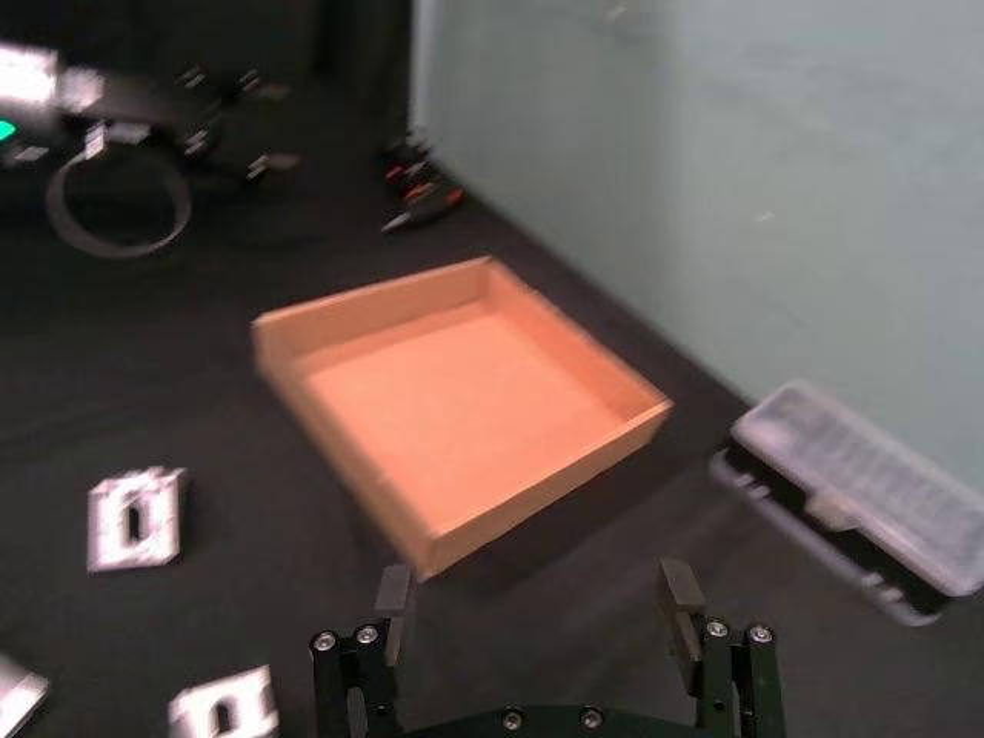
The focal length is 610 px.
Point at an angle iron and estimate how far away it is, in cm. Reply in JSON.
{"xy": [140, 517], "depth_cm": 29.9}
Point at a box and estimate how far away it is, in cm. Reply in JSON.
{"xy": [538, 492], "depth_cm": 35.5}
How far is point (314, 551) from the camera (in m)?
0.323
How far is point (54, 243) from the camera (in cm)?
46.6
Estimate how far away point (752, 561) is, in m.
0.383
